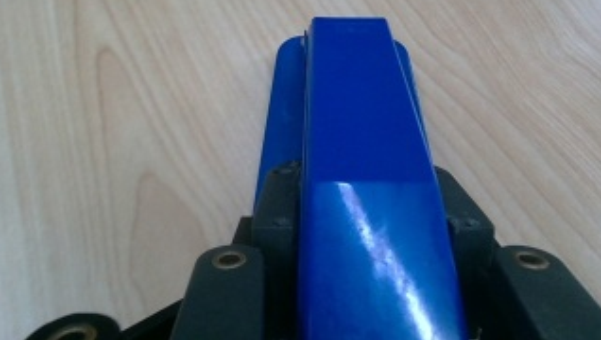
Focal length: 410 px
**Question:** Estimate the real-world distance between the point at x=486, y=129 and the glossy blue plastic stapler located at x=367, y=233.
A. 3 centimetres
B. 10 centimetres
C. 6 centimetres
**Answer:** B

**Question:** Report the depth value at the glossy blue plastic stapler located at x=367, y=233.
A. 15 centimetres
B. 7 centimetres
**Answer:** B

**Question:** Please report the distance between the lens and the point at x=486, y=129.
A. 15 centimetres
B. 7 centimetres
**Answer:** A

